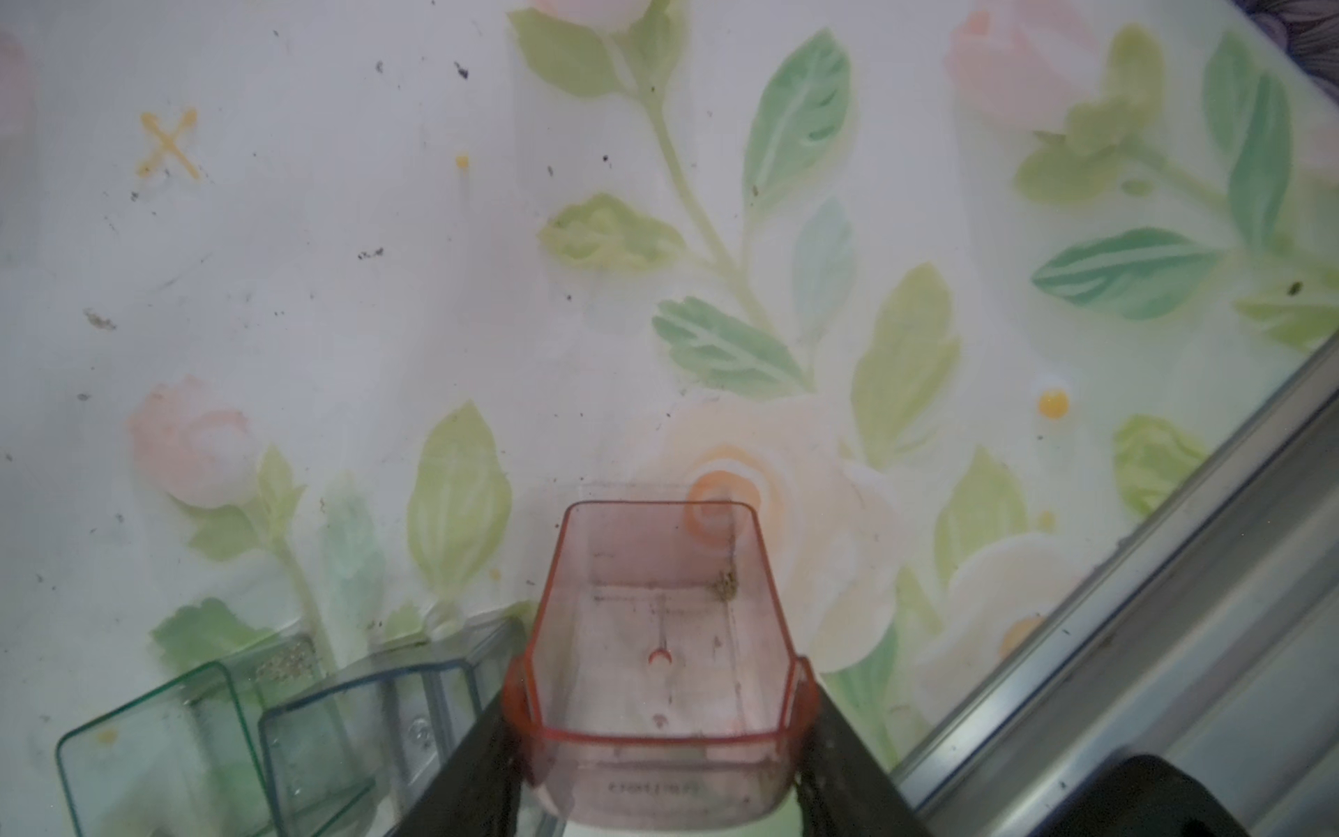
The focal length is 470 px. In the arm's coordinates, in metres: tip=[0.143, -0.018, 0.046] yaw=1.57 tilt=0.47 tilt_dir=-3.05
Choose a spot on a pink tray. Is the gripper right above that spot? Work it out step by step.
Pink tray: at (651, 639)
Going straight down, the gripper lands at: (660, 704)
Error right in the picture ≈ -0.004 m
Error up in the picture ≈ -0.006 m, after correcting for the viewing angle (in raw pixels, the point is above the landing spot)
Picture right, in the arm's axes = (cos(yaw), sin(yaw)) = (cos(1.57), sin(1.57)) = (0.001, 1.000)
Picture up, in the arm's axes = (-sin(yaw), cos(yaw)) = (-1.000, 0.001)
Move = error right * picture right + error up * picture up = -0.004 * (0.001, 1.000) + (-0.006) * (-1.000, 0.001) = (0.006, -0.004) m
New position = tip + move = (0.143, -0.018) + (0.006, -0.004) = (0.149, -0.022) m
Length of the move = sqrt(0.006^2 + (-0.004)^2) = 0.007 m
Lined up (within 0.02 m)? 0.007 < 0.02, so yes
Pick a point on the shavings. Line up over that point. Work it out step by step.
Shavings: at (724, 584)
Going straight down, the gripper lands at: (660, 704)
Error right in the picture ≈ 0.018 m
Error up in the picture ≈ 0.010 m
Picture right, in the arm's axes = (cos(yaw), sin(yaw)) = (cos(1.57), sin(1.57)) = (0.001, 1.000)
Picture up, in the arm's axes = (-sin(yaw), cos(yaw)) = (-1.000, 0.001)
Move = error right * picture right + error up * picture up = 0.018 * (0.001, 1.000) + 0.010 * (-1.000, 0.001) = (-0.010, 0.018) m
New position = tip + move = (0.143, -0.018) + (-0.010, 0.018) = (0.133, 0.000) m
Length of the move = sqrt((-0.010)^2 + 0.018^2) = 0.021 m
Lined up before the move (within 0.02 m)? 0.021 >= 0.02, so no
